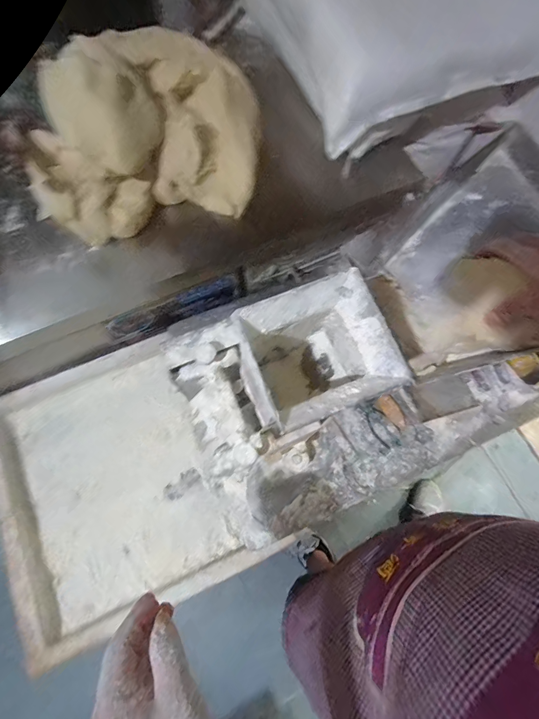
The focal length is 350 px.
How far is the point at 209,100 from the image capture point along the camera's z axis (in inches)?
22.64

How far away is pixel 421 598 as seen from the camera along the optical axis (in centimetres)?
34.1

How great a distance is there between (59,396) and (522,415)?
2.810 ft

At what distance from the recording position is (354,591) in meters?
0.47

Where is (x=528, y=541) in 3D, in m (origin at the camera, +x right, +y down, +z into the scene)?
(0.256, 0.180, 0.351)

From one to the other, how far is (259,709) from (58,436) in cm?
97.7

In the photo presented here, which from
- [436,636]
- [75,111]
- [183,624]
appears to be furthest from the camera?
[183,624]

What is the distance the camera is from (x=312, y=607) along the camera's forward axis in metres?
0.54

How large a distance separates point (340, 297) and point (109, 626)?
2.069ft

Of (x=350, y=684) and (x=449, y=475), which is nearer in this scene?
(x=350, y=684)

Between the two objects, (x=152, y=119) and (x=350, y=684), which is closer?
(x=350, y=684)

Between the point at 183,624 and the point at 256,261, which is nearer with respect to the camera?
the point at 256,261

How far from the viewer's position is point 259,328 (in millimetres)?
324

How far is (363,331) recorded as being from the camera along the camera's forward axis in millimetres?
324

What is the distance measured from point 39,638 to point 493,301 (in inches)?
31.43

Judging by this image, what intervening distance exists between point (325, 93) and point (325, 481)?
0.63 m

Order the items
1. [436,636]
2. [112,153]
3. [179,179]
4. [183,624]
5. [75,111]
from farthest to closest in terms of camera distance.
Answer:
[183,624] → [179,179] → [112,153] → [75,111] → [436,636]

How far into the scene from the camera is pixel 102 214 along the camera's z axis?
53.5cm

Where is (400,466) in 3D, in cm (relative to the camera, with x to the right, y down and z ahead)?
(22.6, 18.5, 61.3)

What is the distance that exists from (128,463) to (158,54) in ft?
2.24

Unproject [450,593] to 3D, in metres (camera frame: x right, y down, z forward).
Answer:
(0.175, 0.226, 0.341)

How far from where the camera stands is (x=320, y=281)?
0.32 metres

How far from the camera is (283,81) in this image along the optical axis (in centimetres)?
67.8
